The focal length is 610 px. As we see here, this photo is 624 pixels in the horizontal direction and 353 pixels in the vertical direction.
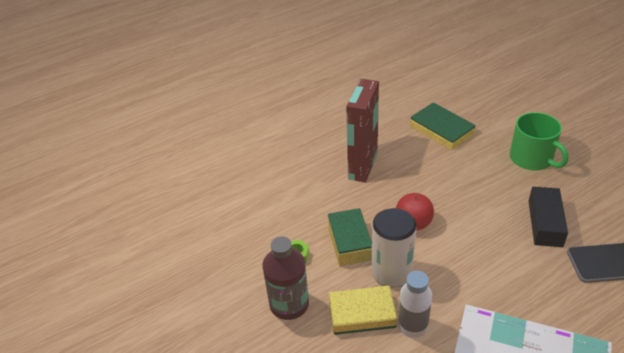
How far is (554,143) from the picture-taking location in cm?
111.6

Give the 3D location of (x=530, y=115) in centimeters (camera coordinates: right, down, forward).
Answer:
(41.7, -11.6, 117.0)

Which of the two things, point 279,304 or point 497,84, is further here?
point 497,84

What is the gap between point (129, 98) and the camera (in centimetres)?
141.3

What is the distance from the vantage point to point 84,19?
1.71 m

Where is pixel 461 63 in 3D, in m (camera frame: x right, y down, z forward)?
(0.353, -0.266, 1.441)

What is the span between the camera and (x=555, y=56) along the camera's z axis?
4.722 feet

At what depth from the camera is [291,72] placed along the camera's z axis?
1.46 meters

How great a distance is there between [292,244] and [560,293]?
434 millimetres

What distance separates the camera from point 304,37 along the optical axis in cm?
157.2

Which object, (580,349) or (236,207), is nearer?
(580,349)

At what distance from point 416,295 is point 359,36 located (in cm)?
87.9

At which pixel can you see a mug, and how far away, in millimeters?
[535, 148], 1125 millimeters

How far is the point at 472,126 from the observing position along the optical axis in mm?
1229

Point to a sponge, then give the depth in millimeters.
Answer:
(442,126), 1236 millimeters

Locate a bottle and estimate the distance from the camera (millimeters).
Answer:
[415, 305], 859 millimeters

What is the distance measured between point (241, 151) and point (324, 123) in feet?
0.62

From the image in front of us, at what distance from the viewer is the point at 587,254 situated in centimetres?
99.7

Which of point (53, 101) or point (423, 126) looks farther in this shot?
point (53, 101)

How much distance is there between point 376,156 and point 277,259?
1.352ft
